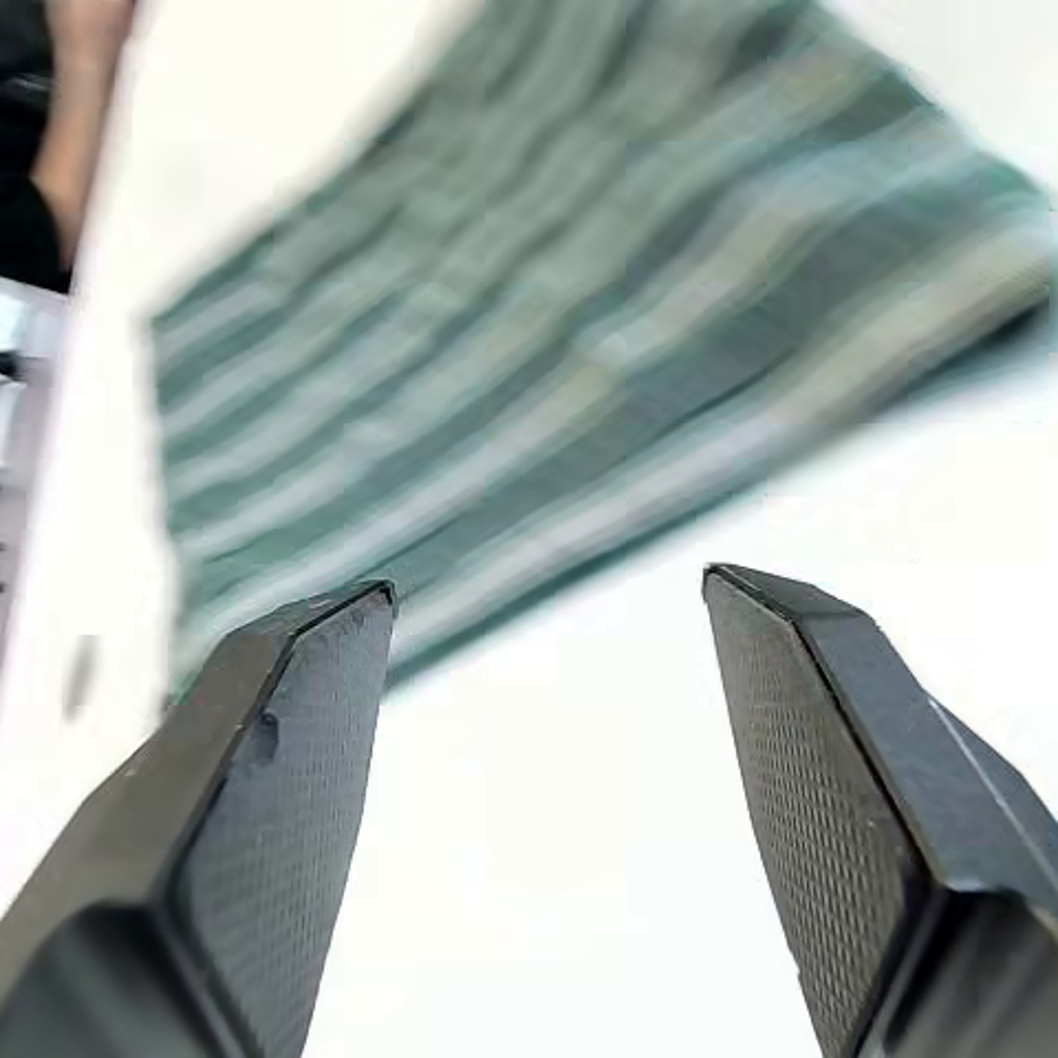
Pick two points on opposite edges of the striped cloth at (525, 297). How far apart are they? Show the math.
Physical size ≈ 35.6 cm
Opposite edges: (169, 511), (899, 75)
Size in the image = √((899 - 169)² + (511 - 75)²) = 850 px
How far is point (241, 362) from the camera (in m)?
0.361
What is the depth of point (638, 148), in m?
0.225
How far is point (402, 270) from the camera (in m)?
0.302
